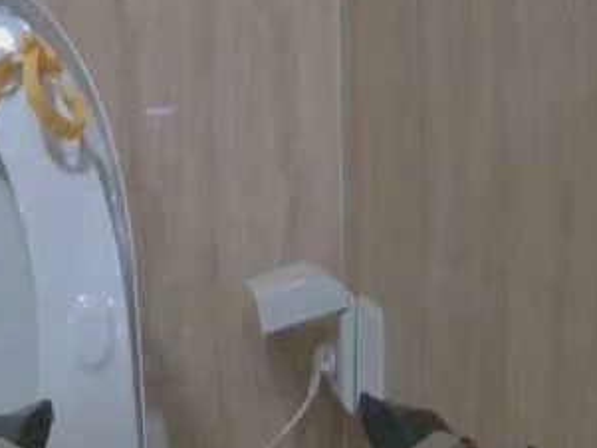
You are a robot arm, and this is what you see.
(1) Would you say point 445,163 or point 580,336 is farther from the camera?
Solution: Point 445,163.
(2) Would you say point 512,8 or point 143,104 is farther from the camera?
Solution: Point 143,104.
(3) Would you say point 76,371 or point 322,341 is farther from the camera?
Solution: Point 322,341.
(4) Find the depth of point 6,189.
Solution: 589mm.
(5) Compute the norm of the vector from point 512,8 to point 322,341.
Solution: 435mm.
(6) how far point 580,336 from point 76,371
Solution: 379mm.
